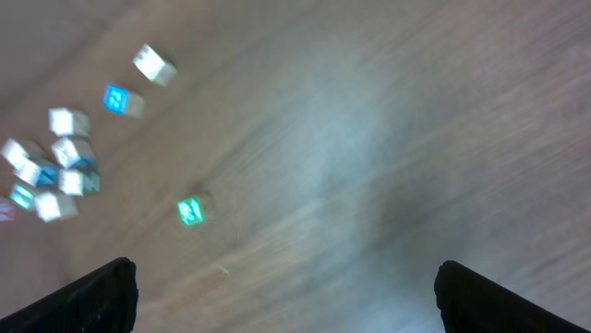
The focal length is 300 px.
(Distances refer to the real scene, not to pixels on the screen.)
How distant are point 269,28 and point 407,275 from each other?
336mm

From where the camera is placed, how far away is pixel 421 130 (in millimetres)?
331

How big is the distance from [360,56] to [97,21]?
0.373 meters

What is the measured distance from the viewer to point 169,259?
1.317ft

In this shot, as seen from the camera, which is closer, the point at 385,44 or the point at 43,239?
the point at 385,44

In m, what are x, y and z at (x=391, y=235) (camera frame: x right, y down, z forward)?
(0.112, 0.079, 0.337)

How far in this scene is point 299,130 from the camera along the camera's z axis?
363 mm

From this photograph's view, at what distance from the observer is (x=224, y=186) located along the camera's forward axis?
0.384 m

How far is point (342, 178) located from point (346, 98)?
0.305ft

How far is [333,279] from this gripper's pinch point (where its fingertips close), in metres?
0.279

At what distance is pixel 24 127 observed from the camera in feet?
1.525

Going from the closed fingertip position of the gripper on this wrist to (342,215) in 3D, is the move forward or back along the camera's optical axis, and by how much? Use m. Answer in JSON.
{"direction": "forward", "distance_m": 0.255}

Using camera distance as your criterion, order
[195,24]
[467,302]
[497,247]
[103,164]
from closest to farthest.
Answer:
[467,302], [497,247], [195,24], [103,164]

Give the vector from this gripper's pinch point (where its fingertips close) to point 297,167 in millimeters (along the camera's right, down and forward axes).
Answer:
(6, -32, 268)

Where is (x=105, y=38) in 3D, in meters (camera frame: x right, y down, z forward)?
(-0.272, -0.185, 0.432)

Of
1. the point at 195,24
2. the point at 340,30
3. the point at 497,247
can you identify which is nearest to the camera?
the point at 497,247

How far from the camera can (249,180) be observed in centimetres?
37.7

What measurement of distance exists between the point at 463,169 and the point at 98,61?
1.661 ft

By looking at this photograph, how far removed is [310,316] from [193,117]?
0.291 m

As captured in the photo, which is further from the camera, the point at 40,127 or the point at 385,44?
the point at 40,127

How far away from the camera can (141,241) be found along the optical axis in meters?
0.412

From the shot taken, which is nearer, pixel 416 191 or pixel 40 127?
pixel 416 191

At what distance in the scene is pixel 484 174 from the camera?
31.6 cm

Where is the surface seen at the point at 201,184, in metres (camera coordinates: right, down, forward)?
(-0.119, 0.025, 0.392)

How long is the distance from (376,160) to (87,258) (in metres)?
0.429

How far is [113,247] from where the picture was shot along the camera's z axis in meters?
0.423

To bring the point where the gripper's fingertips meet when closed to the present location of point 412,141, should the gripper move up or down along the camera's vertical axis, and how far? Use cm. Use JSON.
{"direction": "up", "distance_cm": 6.1}
